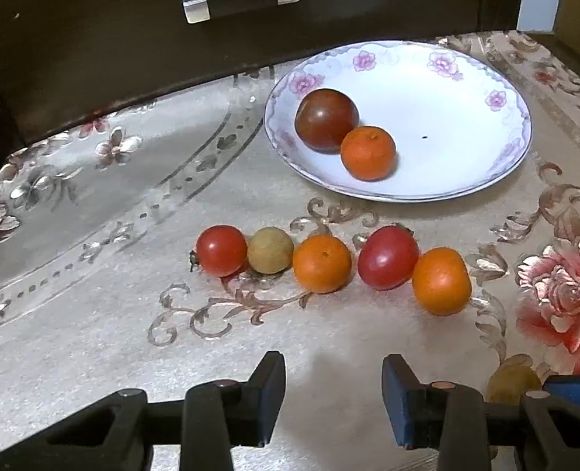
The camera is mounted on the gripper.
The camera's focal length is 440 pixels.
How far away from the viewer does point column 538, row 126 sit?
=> 29.1 centimetres
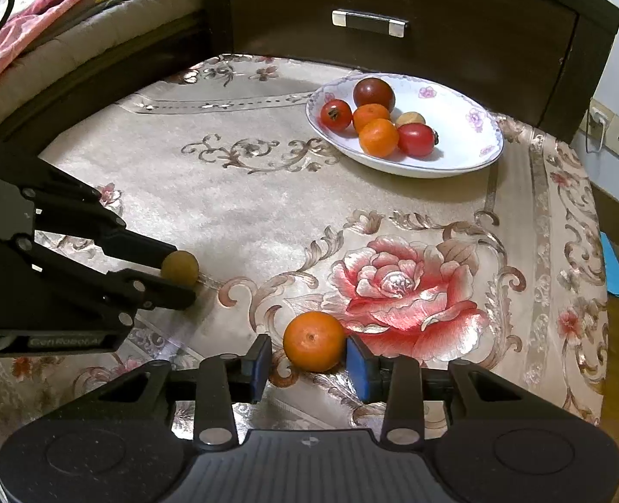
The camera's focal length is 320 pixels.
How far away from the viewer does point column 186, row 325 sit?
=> 17.4 centimetres
